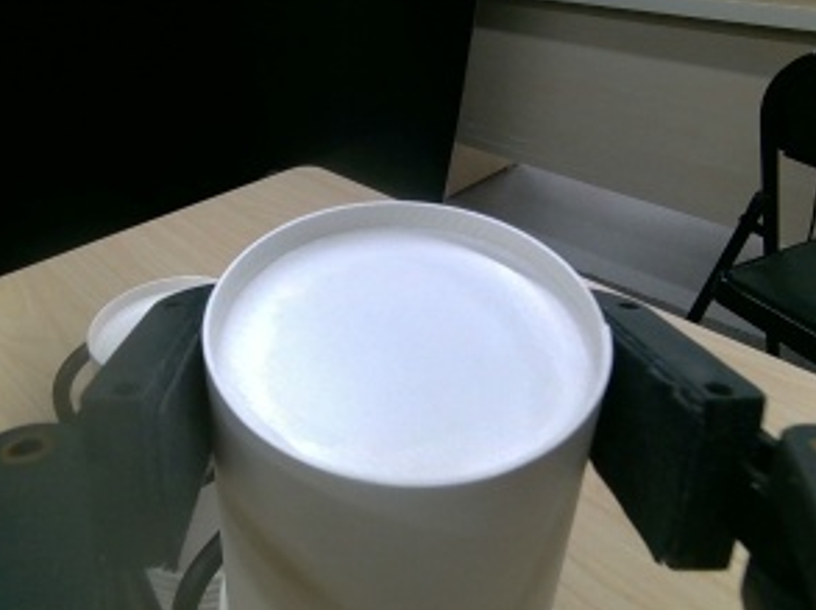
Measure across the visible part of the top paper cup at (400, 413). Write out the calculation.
Real size ≈ 4.7 cm
Edge pixels: (215, 413), (597, 413)
Size in the image = 597 − 215 = 382 px
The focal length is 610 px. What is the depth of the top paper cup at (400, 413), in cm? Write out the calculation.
Distance from the camera = focal length × real size / size in the image = 610 × 4.7 / 382 = 7.5 cm
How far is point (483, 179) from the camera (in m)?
2.130
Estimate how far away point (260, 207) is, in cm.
60.6
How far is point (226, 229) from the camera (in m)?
0.569
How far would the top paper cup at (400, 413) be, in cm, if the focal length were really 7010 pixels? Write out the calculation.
Distance from the camera = focal length × real size / size in the image = 7010 × 4.7 / 382 = 86.2 cm
